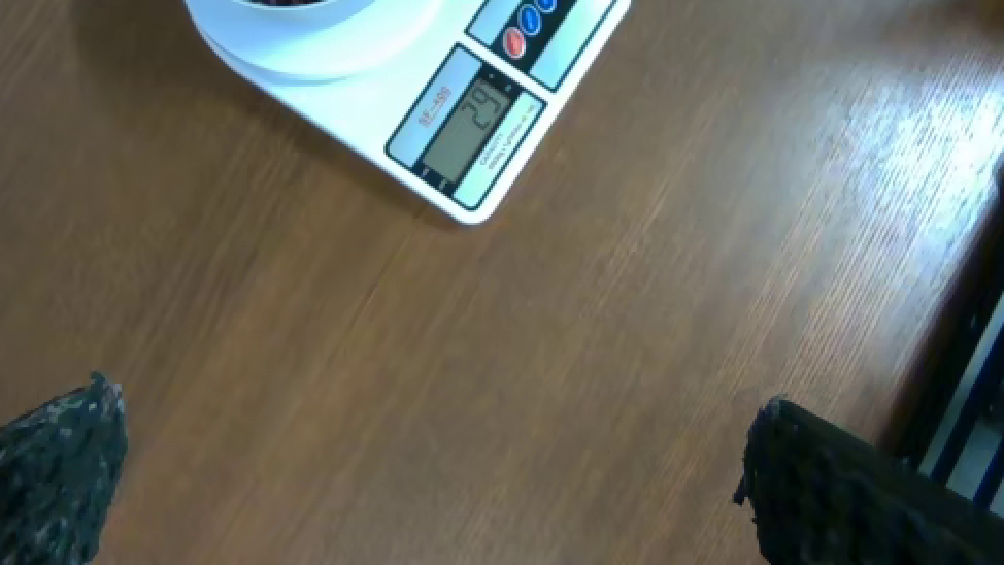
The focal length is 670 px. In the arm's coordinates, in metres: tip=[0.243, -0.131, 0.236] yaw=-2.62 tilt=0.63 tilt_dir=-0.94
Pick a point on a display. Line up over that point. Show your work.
Display: at (479, 112)
Going straight down, the gripper lands at: (482, 343)
Offset right in the image ~ -0.001 m
Offset up in the image ~ 0.113 m
Image right, in the arm's axes = (cos(yaw), sin(yaw)) = (cos(-2.62), sin(-2.62)) = (-0.867, -0.498)
Image up, in the arm's axes = (-sin(yaw), cos(yaw)) = (0.498, -0.867)
Move = offset right * image right + offset up * image up = -0.001 * (-0.867, -0.498) + 0.113 * (0.498, -0.867) = (0.057, -0.097) m
New position = tip + move = (0.243, -0.131) + (0.057, -0.097) = (0.300, -0.228) m
Length of the move = sqrt(0.057**2 + (-0.097)**2) = 0.113 m
Lined up before the move (within 0.02 m)? 0.113 >= 0.02, so no
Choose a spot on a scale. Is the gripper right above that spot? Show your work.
Scale: at (456, 62)
Going straight down, the gripper lands at: (482, 343)
Offset right in the image ~ -0.012 m
Offset up in the image ~ 0.138 m
Image right, in the arm's axes = (cos(yaw), sin(yaw)) = (cos(-2.62), sin(-2.62)) = (-0.867, -0.498)
Image up, in the arm's axes = (-sin(yaw), cos(yaw)) = (0.498, -0.867)
Move = offset right * image right + offset up * image up = -0.012 * (-0.867, -0.498) + 0.138 * (0.498, -0.867) = (0.079, -0.114) m
New position = tip + move = (0.243, -0.131) + (0.079, -0.114) = (0.322, -0.245) m
Length of the move = sqrt(0.079**2 + (-0.114)**2) = 0.139 m
Lined up (within 0.02 m)? 0.139 >= 0.02, so no
